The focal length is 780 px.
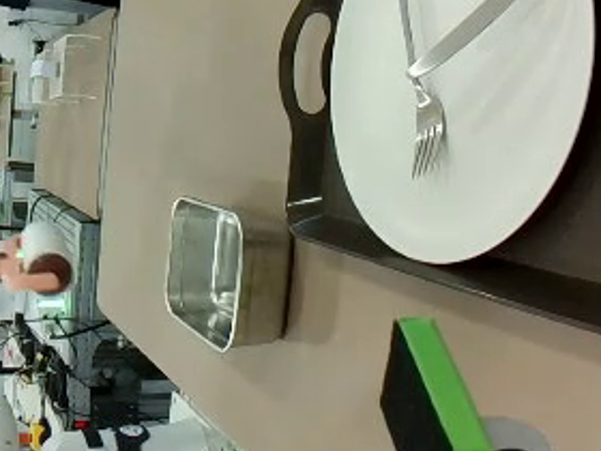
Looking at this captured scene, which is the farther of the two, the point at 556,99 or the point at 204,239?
the point at 204,239

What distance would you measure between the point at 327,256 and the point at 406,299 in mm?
114

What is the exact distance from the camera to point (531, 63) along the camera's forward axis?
42.7cm

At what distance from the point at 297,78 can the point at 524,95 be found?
0.313 m

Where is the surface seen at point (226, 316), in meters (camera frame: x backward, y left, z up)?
(-0.785, 0.073, -0.093)

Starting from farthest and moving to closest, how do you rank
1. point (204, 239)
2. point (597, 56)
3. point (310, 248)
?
1. point (204, 239)
2. point (310, 248)
3. point (597, 56)

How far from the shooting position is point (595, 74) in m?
0.398

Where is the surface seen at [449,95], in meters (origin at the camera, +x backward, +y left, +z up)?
(-0.494, -0.098, 0.082)

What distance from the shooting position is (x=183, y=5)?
977mm

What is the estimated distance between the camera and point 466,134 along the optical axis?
47.7 centimetres

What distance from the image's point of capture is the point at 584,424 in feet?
1.328

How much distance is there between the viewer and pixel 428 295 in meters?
0.534

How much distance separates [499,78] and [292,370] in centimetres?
34.5

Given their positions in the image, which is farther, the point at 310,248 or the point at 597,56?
the point at 310,248

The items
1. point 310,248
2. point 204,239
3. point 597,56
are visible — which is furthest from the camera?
point 204,239

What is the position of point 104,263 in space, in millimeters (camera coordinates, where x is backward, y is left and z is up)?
(-1266, 324, -66)

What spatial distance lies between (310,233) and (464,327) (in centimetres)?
17.4

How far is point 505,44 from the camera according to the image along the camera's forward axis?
446 mm

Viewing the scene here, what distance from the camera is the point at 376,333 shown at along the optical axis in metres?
0.585

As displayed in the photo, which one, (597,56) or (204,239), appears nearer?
(597,56)

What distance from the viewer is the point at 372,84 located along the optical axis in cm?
56.5

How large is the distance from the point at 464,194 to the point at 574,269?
0.090 metres

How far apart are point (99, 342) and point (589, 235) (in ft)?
6.787
